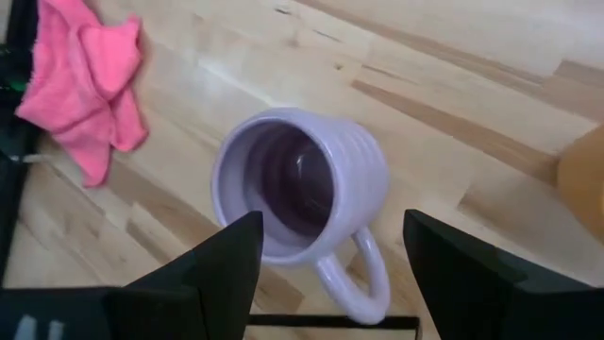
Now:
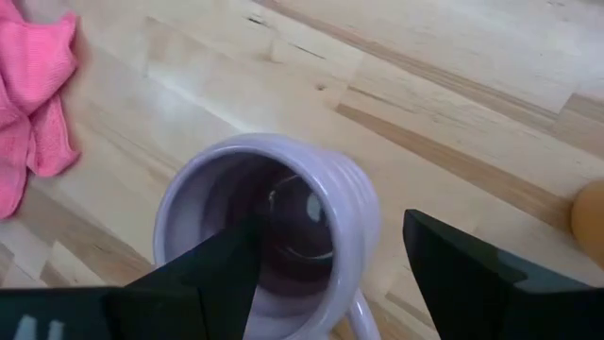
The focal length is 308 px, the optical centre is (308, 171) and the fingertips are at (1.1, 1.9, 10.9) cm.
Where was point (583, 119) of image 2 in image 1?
[570, 83]
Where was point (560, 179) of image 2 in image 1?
[547, 139]
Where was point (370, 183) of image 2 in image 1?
[378, 147]
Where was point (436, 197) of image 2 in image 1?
[438, 158]
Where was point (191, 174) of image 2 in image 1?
[232, 142]
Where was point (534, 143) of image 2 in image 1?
[524, 106]
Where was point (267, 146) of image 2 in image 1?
[288, 117]
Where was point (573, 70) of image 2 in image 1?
[563, 38]
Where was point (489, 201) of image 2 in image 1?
[484, 160]
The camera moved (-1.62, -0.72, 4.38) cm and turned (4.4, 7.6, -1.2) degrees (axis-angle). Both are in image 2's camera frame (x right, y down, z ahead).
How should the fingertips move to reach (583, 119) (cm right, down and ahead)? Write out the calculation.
Match in image 1: (570, 83)
Lens distortion: small
With the camera's turn undone = (570, 83) rotated by (-4.4, -7.6, 1.2) degrees = (504, 120)
Disparity in x = 504 - 583 = -79 px
Pixels from centre = 504 - 308 = 196 px
Depth = (focal length * move right - pixels from centre * move ahead) / disparity = (308 * (-1.62) - 196 * 4.38) / (-79) = (-498.96 - 858.48) / (-79) = -1357.44 / (-79) = 17.2 cm
Right of the camera: about 15.6 cm
Down from the camera: about -2.9 cm
From the fingertips = (right, down, depth) - fingertips = (15.6, -2.9, 17.2) - (1.1, 1.9, 10.9) = (14.5, -4.8, 6.3) cm
Is that point where the fingertips would close? no
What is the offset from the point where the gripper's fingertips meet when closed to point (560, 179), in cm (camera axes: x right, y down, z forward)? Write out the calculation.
Match in image 1: (547, 139)
Lens distortion: small
With the camera's turn undone = (547, 139) rotated by (-4.4, -7.6, 1.2) degrees = (487, 169)
Disparity in x = 487 - 560 = -73 px
Pixels from centre = 487 - 308 = 179 px
Depth = (focal length * move right - pixels from centre * move ahead) / disparity = (308 * (-1.62) - 179 * 4.38) / (-73) = (-498.96 - 784.02) / (-73) = -1282.98 / (-73) = 17.6 cm
Right of the camera: about 14.6 cm
Down from the camera: about 0.5 cm
From the fingertips = (right, down, depth) - fingertips = (14.6, 0.5, 17.6) - (1.1, 1.9, 10.9) = (13.5, -1.4, 6.7) cm
Is that point where the fingertips would close? no
